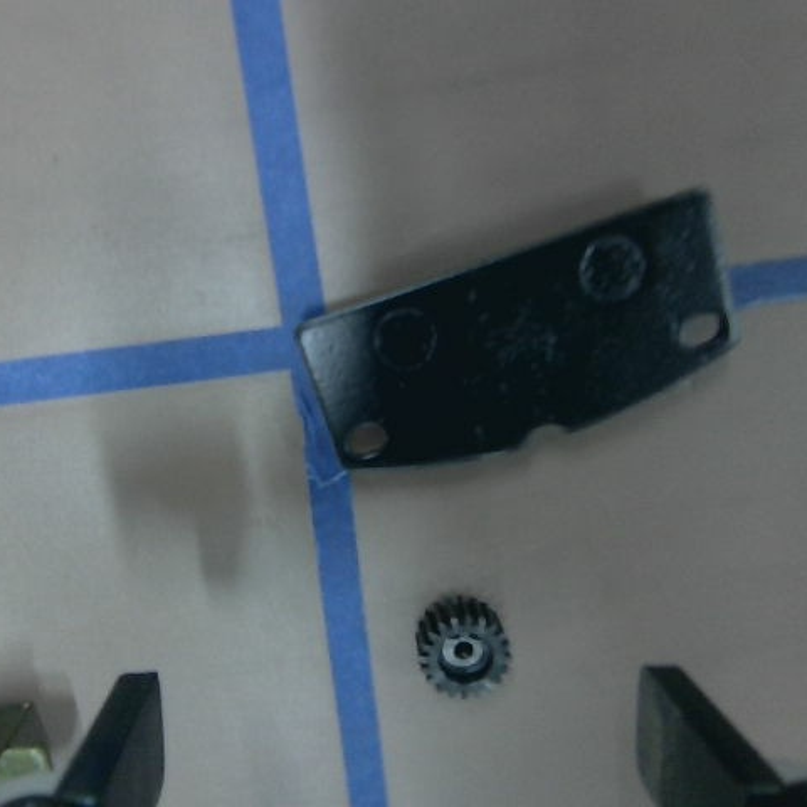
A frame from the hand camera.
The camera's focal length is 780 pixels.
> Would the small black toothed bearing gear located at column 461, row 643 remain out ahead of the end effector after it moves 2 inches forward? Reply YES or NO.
NO.
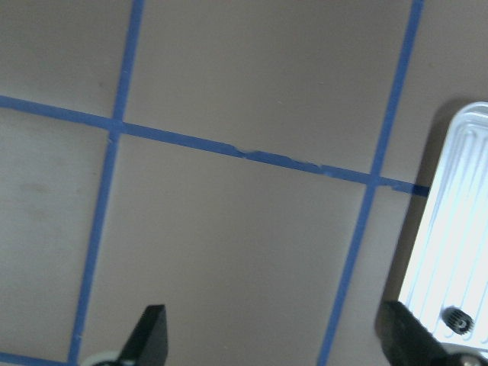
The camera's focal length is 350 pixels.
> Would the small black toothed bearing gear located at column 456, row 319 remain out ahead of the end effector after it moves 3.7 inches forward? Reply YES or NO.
YES.
